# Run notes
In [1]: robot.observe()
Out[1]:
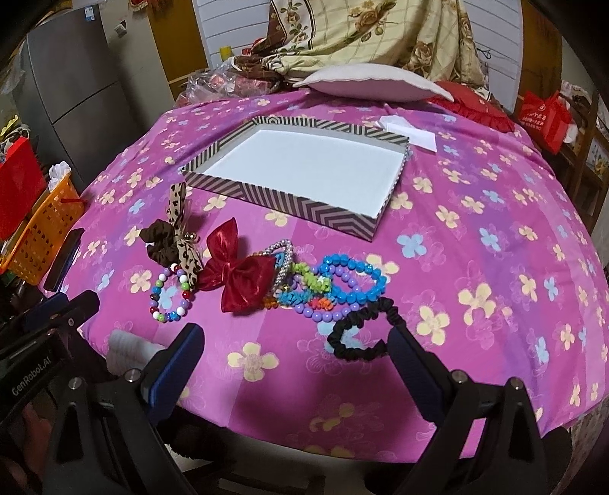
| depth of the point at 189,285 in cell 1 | 23.2 centimeters |
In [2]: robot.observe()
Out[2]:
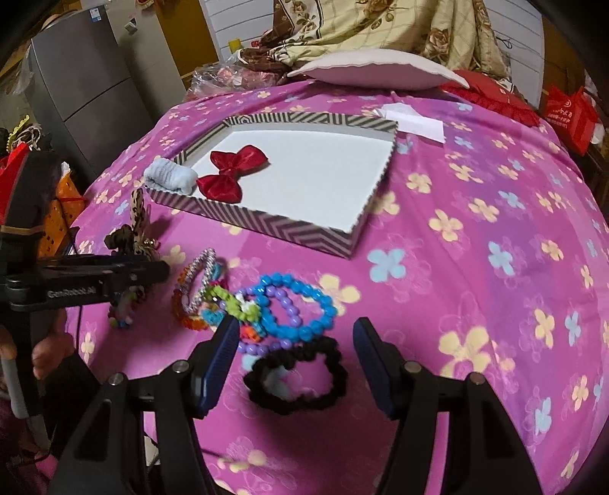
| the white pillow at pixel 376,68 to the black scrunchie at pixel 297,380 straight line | 59.0 centimeters |
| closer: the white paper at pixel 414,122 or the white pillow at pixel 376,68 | the white paper |
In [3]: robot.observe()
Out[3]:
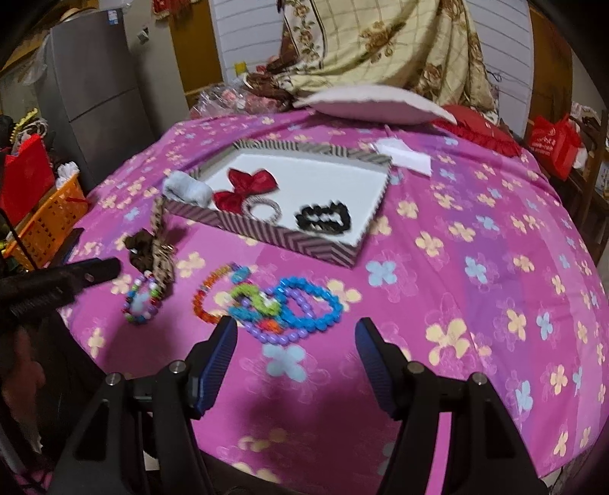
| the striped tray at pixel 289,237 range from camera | 25.3 centimeters |
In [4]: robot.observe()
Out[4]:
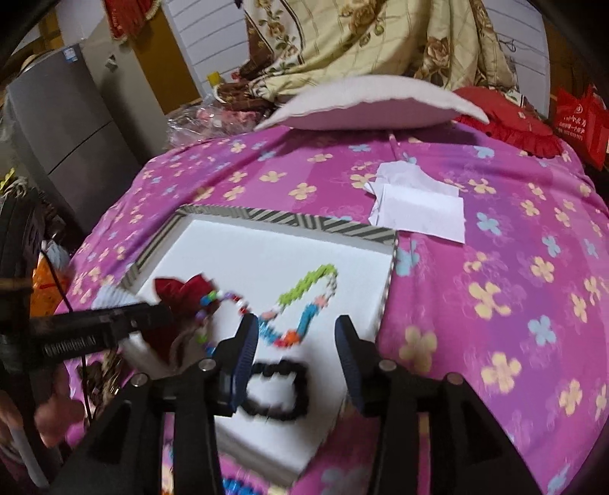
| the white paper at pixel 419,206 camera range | 23.3 centimeters |
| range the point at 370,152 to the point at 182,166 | 52.6 centimeters |
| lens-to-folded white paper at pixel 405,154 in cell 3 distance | 38.2 centimeters |
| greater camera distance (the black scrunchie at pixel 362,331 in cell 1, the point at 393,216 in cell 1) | the point at 393,216 in cell 1 |
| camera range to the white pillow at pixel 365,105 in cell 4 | 31.2 centimeters |
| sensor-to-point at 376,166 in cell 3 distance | 36.0 centimeters |
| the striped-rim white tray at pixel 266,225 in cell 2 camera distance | 21.5 centimeters |
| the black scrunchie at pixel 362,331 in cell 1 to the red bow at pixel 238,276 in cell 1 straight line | 12.5 centimeters |
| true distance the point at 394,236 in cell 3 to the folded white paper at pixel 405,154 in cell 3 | 23.0 centimeters |
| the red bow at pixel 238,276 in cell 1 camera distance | 21.6 centimeters |
